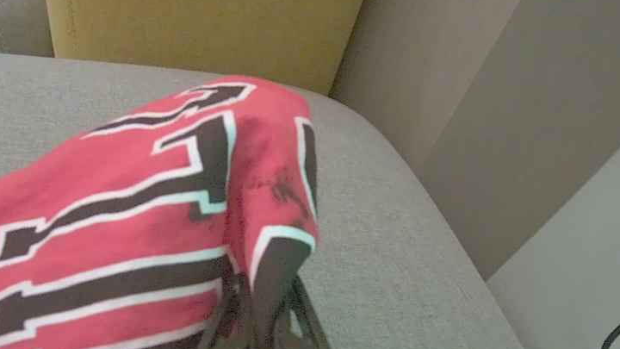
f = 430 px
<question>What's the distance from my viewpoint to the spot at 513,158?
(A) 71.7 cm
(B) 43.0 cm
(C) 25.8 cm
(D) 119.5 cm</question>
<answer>B</answer>
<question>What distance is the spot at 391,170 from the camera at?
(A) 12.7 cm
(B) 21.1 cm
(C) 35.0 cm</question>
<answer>C</answer>
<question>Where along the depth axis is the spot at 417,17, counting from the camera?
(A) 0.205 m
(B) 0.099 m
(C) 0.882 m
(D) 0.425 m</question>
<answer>D</answer>
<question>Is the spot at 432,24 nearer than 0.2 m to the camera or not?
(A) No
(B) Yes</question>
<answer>A</answer>
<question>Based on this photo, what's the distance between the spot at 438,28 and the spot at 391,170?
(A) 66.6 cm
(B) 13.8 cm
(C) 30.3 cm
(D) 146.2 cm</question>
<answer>B</answer>
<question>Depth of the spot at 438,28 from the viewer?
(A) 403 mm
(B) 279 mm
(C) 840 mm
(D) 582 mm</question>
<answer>A</answer>
